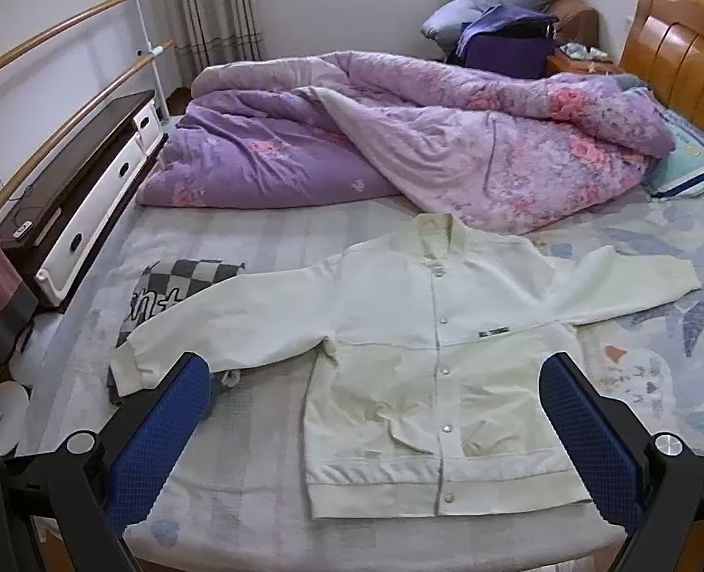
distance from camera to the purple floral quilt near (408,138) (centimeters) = 107
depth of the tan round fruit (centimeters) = not in this picture
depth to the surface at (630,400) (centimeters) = 65
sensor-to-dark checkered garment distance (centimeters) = 82
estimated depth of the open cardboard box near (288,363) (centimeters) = not in view
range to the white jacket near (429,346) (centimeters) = 79
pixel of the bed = (254,488)
